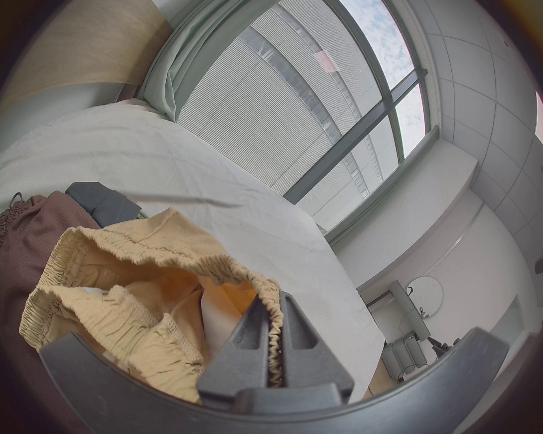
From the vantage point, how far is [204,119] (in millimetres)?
846

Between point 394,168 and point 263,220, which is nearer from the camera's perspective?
point 263,220

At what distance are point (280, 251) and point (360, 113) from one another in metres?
1.626

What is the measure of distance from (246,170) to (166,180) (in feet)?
3.004

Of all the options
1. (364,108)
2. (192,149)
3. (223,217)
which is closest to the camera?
(223,217)

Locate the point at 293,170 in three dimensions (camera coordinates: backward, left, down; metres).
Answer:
(-1.412, -0.219, -0.465)

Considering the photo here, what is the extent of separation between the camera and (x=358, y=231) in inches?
75.57

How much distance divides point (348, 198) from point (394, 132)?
1.087 meters

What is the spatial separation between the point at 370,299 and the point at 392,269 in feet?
2.006

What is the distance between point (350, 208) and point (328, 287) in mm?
1666

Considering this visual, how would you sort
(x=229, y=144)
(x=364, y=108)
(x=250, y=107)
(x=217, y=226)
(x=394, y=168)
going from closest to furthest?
(x=217, y=226), (x=250, y=107), (x=229, y=144), (x=364, y=108), (x=394, y=168)

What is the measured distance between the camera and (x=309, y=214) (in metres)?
1.771

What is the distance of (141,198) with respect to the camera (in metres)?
0.269

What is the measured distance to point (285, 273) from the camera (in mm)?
511

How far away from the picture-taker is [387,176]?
5.970ft

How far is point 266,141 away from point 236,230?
0.926 meters

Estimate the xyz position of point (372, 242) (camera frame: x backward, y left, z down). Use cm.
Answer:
(-174.9, -139.6, 33.6)

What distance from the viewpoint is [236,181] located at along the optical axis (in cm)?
79.7

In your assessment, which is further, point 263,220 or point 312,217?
point 312,217

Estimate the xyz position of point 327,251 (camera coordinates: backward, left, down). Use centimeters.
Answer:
(-119.3, -48.8, 29.5)

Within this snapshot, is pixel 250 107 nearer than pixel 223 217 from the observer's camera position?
No

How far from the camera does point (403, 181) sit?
164.0cm

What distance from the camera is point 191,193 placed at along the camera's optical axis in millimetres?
424
